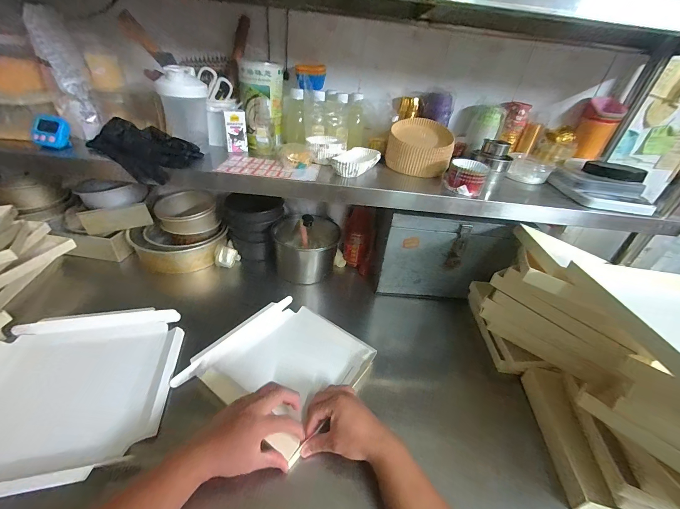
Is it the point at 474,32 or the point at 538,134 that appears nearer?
the point at 474,32

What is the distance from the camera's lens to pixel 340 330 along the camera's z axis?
682 millimetres

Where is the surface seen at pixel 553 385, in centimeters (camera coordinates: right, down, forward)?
(39.9, 24.4, 53.5)

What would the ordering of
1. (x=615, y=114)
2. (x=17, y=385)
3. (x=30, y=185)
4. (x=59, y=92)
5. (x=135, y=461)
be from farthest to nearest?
(x=30, y=185)
(x=615, y=114)
(x=59, y=92)
(x=17, y=385)
(x=135, y=461)

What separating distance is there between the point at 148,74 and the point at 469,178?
724mm

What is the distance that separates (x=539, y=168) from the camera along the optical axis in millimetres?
692

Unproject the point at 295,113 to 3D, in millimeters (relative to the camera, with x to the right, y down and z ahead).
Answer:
(-106, -337, 685)

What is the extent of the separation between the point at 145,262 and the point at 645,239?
48.13 inches

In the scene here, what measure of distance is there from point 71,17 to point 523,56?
101.7cm

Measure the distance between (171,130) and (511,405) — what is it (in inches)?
36.15

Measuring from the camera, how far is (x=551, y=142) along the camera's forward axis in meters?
0.728

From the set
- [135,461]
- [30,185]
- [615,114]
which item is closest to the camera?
[135,461]

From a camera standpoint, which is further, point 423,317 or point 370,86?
point 423,317

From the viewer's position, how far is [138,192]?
2.531 feet

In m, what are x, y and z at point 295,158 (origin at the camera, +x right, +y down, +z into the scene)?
(-0.093, -0.202, 0.603)

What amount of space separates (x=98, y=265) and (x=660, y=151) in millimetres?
1575

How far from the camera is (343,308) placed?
36.16 inches

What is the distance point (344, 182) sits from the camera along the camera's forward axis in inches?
23.98

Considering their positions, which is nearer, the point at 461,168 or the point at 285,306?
the point at 461,168

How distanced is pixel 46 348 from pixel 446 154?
2.976 feet

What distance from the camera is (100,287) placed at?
0.779 m

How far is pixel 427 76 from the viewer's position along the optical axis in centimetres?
73.0

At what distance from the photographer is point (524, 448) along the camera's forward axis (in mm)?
518
